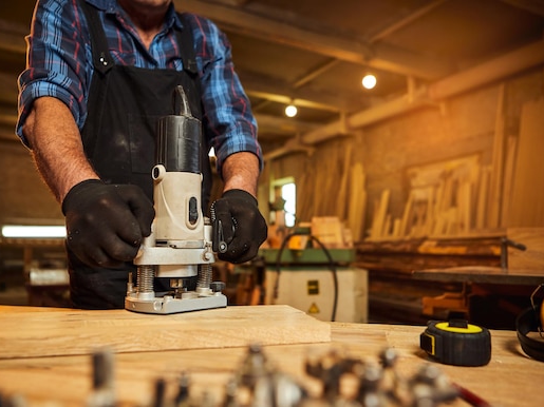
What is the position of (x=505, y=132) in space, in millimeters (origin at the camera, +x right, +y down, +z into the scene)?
(2662, -814, 5231)

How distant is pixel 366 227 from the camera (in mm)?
7242

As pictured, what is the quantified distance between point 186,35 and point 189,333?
3.77 ft

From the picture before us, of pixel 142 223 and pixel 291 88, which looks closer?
pixel 142 223

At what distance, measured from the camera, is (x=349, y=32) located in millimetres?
4939

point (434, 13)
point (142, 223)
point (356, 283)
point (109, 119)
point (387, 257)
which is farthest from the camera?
point (387, 257)

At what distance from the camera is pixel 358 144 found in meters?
7.61

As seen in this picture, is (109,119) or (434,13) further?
(434,13)

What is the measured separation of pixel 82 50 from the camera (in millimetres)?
1356

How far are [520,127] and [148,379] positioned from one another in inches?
211

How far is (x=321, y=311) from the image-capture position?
3600mm

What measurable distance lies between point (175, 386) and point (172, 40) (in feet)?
4.34

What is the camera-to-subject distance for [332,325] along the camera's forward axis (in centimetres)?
111

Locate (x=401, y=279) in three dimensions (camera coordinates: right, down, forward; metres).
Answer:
(1.58, 0.93, 5.51)

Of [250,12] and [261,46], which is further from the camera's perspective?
[261,46]

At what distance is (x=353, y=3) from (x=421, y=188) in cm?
292

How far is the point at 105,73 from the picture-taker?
139 centimetres

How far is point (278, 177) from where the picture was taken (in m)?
10.1

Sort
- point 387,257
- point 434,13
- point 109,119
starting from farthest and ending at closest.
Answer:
point 387,257
point 434,13
point 109,119

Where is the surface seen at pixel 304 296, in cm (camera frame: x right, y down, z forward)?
(26, 74, 357)

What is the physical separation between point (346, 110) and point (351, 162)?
105 cm

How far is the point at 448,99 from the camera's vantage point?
595 cm

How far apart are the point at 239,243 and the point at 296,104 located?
6436 mm
